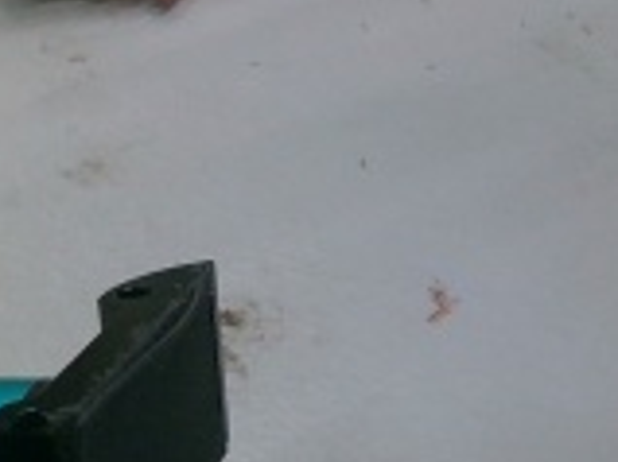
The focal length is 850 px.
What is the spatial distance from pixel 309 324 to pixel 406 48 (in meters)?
0.12

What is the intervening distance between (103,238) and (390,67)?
10.7 centimetres

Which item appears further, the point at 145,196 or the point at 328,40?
the point at 328,40

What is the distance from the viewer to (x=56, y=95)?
28.1 cm

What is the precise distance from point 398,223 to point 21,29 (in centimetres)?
16.6

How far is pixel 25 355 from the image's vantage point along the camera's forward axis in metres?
0.20

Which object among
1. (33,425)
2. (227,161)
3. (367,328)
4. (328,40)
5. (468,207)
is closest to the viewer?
(33,425)

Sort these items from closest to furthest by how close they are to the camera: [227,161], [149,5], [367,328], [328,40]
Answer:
1. [367,328]
2. [227,161]
3. [328,40]
4. [149,5]

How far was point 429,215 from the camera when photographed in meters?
0.22

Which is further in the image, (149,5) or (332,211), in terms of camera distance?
(149,5)

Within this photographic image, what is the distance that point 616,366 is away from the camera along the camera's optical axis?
18.2 cm

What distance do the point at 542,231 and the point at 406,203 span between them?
3.7 cm

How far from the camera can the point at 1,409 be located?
0.08 meters

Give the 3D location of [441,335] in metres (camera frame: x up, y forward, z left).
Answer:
(-0.024, 0.194, -0.031)

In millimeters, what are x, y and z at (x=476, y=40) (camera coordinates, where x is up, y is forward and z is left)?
(64, 284, -57)

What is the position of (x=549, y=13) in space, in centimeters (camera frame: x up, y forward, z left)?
(7.7, 29.3, -8.6)

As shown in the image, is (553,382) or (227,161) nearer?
(553,382)

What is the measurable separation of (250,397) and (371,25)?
0.518 feet

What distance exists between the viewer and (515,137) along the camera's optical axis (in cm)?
24.4

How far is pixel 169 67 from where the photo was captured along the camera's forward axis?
0.941 feet

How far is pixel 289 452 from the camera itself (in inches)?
6.95

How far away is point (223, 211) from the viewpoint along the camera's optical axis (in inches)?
9.17
